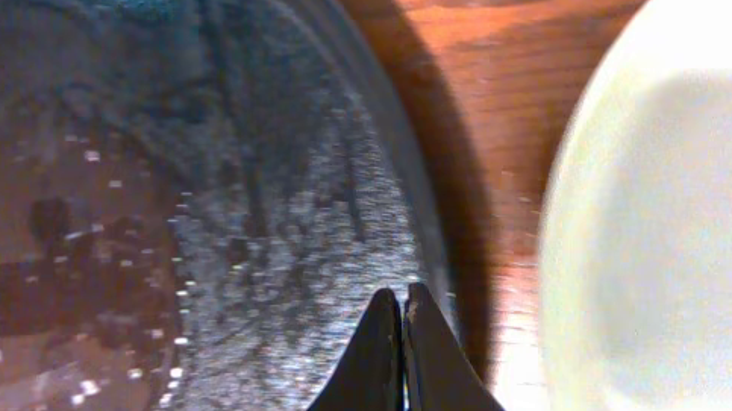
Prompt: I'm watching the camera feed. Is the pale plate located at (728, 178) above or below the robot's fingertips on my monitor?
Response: above

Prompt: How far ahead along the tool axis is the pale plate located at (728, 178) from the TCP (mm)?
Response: 41 mm

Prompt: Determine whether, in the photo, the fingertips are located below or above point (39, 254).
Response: below

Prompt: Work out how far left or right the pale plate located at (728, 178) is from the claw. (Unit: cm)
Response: right by 8.9 cm

